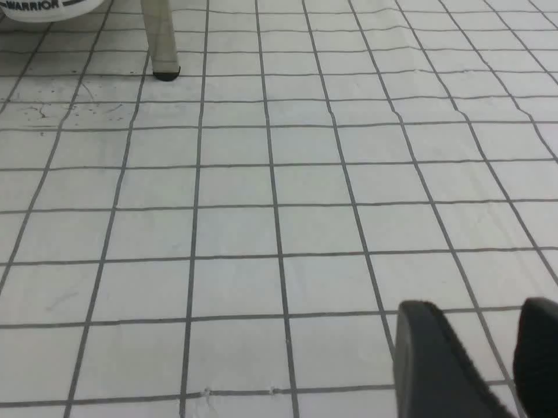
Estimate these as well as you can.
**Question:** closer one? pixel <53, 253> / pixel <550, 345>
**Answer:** Pixel <550, 345>.

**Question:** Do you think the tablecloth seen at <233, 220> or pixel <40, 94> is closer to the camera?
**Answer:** Pretty sure it's the tablecloth seen at <233, 220>.

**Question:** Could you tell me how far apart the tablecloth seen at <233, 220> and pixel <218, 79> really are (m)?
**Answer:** It's about 0.160 m.

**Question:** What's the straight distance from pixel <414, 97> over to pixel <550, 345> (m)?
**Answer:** My estimate is 0.343 m.

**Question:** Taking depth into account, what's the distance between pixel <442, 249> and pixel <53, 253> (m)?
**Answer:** My estimate is 0.214 m.

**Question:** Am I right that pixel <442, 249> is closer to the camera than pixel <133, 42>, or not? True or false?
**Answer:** True

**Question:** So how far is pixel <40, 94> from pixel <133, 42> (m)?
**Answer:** About 0.101 m, straight-line.

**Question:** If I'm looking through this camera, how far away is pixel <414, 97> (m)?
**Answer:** I'd estimate 0.413 m.

